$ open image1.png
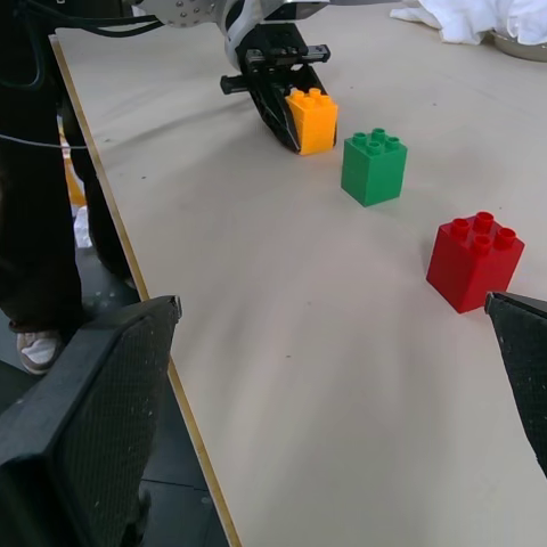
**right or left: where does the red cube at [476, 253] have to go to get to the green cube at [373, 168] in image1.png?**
left

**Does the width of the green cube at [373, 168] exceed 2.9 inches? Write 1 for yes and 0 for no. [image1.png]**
0

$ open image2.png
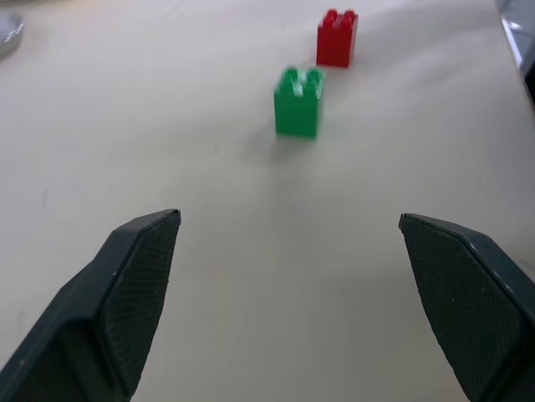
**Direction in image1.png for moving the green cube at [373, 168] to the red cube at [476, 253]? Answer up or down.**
down

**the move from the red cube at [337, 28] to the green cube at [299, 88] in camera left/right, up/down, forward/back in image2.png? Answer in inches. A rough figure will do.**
left: 2, down: 3, back: 2

